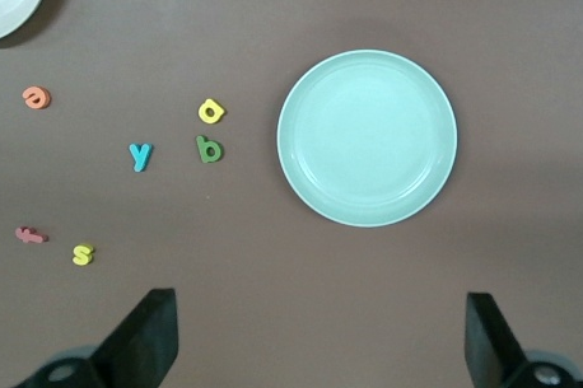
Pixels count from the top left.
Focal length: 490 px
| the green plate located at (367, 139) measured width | 20.1 cm |
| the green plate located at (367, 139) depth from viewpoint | 56.6 cm |
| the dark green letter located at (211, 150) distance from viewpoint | 57.9 cm |
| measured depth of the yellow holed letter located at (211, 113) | 57.4 cm |
